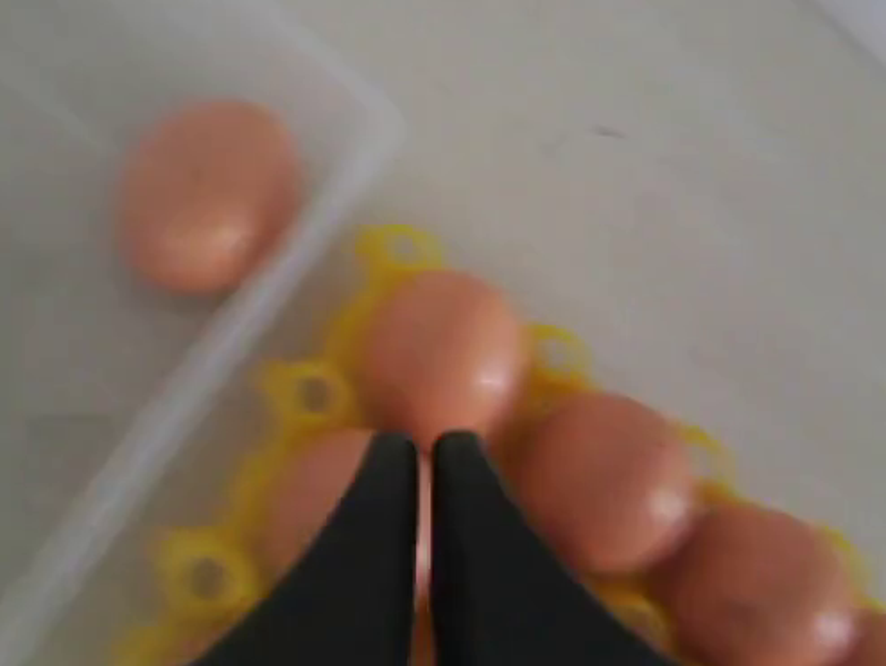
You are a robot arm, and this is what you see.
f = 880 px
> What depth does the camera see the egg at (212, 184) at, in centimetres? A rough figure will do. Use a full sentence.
The depth of the egg at (212, 184) is 23 centimetres.
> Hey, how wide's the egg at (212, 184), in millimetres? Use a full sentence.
The real width of the egg at (212, 184) is roughly 45 millimetres.
